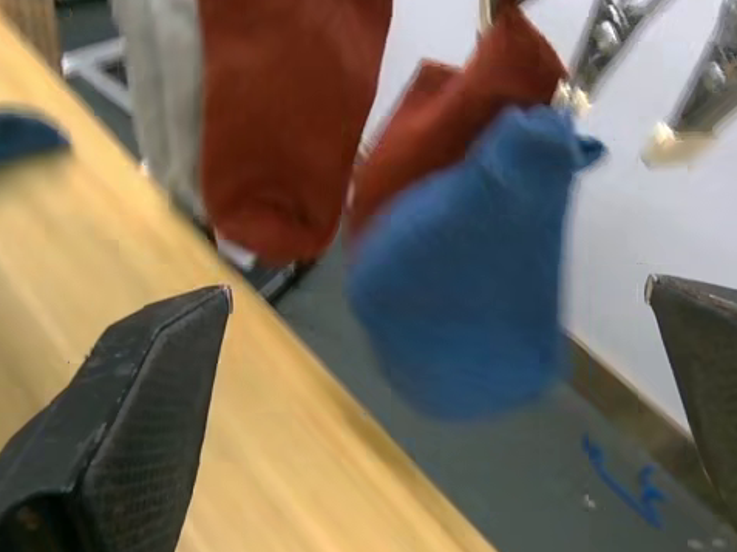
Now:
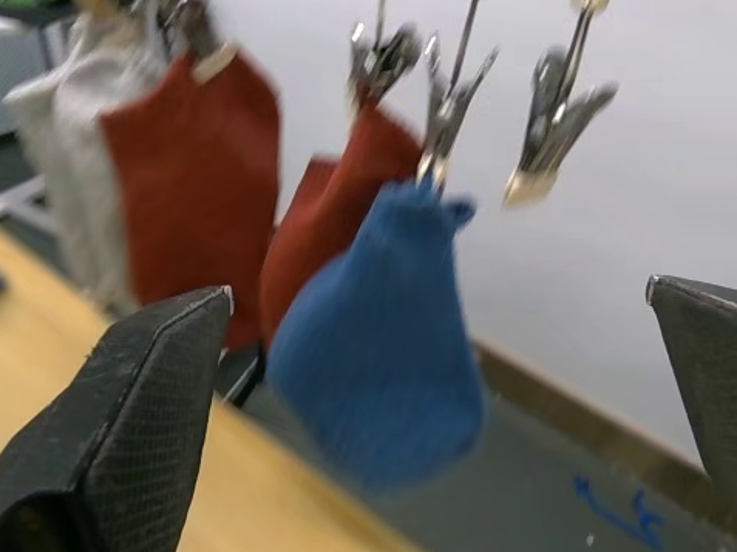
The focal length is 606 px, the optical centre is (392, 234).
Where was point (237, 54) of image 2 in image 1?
out of view
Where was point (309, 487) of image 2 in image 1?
[345, 408]
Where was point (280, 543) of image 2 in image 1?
[308, 458]
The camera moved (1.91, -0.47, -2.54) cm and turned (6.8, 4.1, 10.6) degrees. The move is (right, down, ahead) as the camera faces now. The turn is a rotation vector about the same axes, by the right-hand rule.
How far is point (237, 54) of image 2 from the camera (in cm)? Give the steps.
In image 1: out of view, so can't triangulate
Depth by eye ≈ 31.7 cm
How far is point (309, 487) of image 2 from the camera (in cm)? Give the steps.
In image 1: (345, 408)
Lens distortion: small
With the camera's turn undone = (345, 408) rotated by (-6.8, -4.1, -10.6) degrees = (340, 500)
Disparity in x = 340 − 309 = 31 px
Pixels from centre = 340 − 392 = -52 px
Depth = (focal length × move right − pixels from centre × move ahead) ÷ disparity = (606 × 1.91 − (-52) × (-2.54)) ÷ 31 = (1157.46 − 132.08) ÷ 31 = 1025.38 ÷ 31 = 33.1 cm
